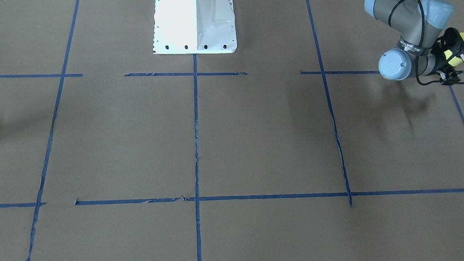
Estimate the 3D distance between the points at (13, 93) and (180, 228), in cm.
63.2
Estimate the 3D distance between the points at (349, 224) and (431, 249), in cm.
20.9
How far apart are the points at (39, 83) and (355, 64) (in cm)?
97.6
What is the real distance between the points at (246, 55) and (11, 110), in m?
0.713
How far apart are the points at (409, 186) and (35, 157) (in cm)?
100.4
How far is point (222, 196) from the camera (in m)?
0.837
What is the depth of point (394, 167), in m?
0.894
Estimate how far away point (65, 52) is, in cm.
100.6
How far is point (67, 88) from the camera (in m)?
0.956
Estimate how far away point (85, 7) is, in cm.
108.3
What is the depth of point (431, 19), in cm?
73.4
